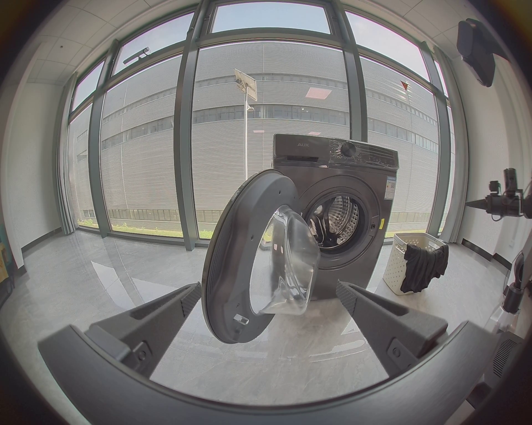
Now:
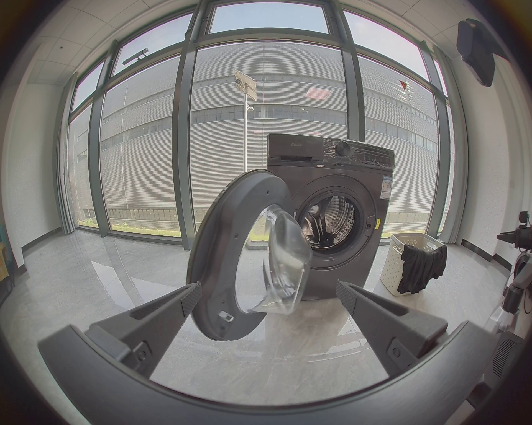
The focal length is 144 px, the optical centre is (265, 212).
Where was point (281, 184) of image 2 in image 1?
[291, 185]
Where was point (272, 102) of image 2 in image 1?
[272, 102]
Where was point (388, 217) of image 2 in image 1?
[391, 217]
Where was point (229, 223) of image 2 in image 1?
[245, 225]
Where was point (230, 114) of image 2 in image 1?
[230, 114]
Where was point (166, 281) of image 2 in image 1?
[169, 282]
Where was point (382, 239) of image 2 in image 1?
[386, 239]
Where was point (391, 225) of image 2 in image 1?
[392, 224]
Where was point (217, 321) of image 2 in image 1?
[232, 325]
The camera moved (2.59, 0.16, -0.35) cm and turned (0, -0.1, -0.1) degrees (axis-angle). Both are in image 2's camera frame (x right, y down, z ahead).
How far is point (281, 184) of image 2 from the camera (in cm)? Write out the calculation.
Match in image 1: (291, 185)
Lens distortion: small
Corrected for the turn = (291, 185) rotated by (0, 0.1, 0.1) degrees = (291, 185)
Parallax in x = 291 - 281 = 10 px
Pixels from centre = 291 - 265 = 26 px
Depth = (focal length · move right - pixels from centre · move ahead) / parallax = (144 · 2.59 - 26 · (-0.35)) / 10 = (372.96 - (-9.1)) / 10 = 382.06 / 10 = 38.2 cm
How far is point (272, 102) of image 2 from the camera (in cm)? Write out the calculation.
Match in image 1: (272, 102)
Lens distortion: too large to triangulate
Estimated depth ≈ 100.7 cm
